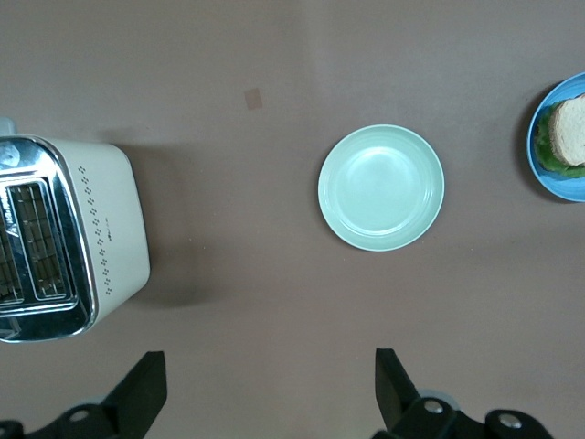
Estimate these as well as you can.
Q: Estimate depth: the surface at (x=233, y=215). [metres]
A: 0.590 m
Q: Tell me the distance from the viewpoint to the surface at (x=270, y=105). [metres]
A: 0.560 m
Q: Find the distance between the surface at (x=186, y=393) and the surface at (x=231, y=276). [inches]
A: 9.6 in
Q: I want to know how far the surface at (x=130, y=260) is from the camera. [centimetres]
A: 51.5 cm
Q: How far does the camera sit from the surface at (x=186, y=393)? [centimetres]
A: 64.6 cm
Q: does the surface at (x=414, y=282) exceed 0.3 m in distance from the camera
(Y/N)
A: Y
